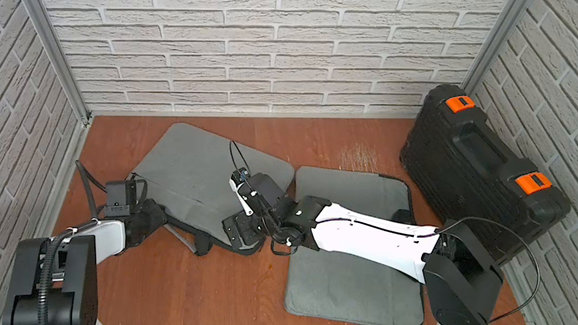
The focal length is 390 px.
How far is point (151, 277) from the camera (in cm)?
90.6
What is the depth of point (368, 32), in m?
1.051
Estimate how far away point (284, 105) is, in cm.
124.4
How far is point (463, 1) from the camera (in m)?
0.981
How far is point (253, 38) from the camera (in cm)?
106.7
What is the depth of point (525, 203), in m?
0.721
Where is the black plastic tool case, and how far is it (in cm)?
(455, 160), 87.7 cm
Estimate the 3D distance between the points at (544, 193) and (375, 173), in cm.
41.0
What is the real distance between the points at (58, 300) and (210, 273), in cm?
47.2
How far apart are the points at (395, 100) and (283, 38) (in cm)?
43.4
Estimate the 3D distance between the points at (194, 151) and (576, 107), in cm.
88.7
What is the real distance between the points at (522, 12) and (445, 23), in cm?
17.0
